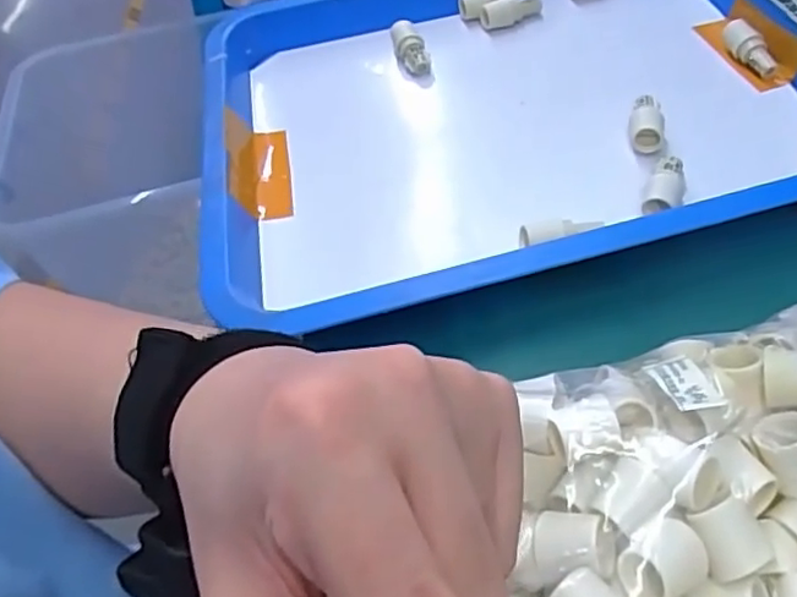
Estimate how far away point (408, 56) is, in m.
0.551
